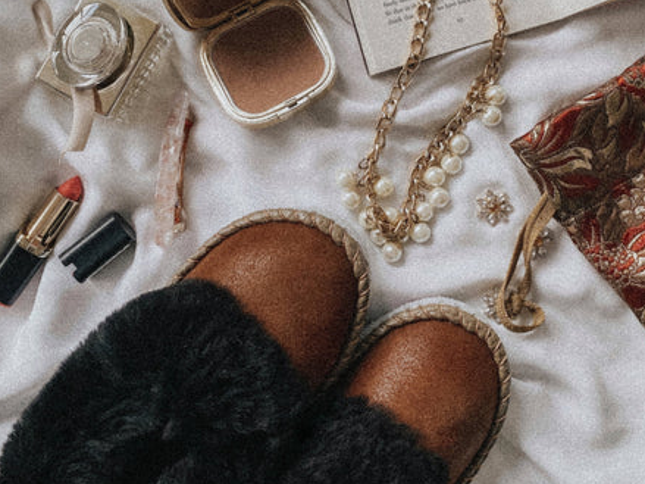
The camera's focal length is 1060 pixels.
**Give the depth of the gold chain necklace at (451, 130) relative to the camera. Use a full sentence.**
In camera coordinates, the gold chain necklace at (451, 130) has a depth of 57.9 cm.

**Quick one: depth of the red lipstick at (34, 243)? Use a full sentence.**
The distance from the camera to the red lipstick at (34, 243) is 56.6 cm.

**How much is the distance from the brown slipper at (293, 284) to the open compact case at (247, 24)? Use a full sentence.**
The distance of the brown slipper at (293, 284) from the open compact case at (247, 24) is about 14.0 cm.

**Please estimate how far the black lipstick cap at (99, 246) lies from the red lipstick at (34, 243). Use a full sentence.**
Between the black lipstick cap at (99, 246) and the red lipstick at (34, 243), the distance is 3.5 cm.

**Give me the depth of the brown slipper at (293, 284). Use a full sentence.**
The camera's distance to the brown slipper at (293, 284) comes out to 54.5 cm.

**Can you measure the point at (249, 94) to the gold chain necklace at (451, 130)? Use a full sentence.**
A straight line from the point at (249, 94) to the gold chain necklace at (451, 130) would be 11.2 cm long.

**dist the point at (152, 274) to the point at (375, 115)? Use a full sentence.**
As the crow flies, the point at (152, 274) to the point at (375, 115) is 14.8 cm.

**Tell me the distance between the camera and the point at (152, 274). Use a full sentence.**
The photo places the point at (152, 274) at a depth of 57.5 cm.

